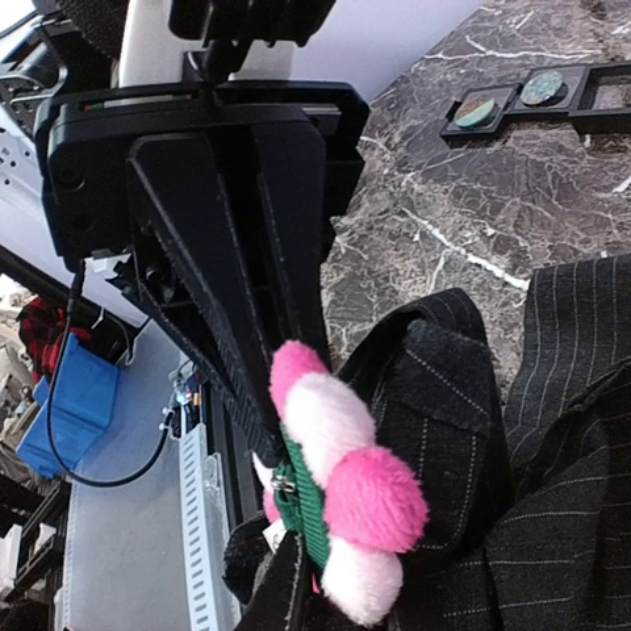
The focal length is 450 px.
For alignment with the garment at pixel (627,515), the direction of travel is right.
The TCP, moving up or down in the tool frame to center on the garment at pixel (627,515), needs to go four centimetres down.
In the gripper's forward direction, the gap from the tips to the garment at pixel (627,515) measures three centimetres.
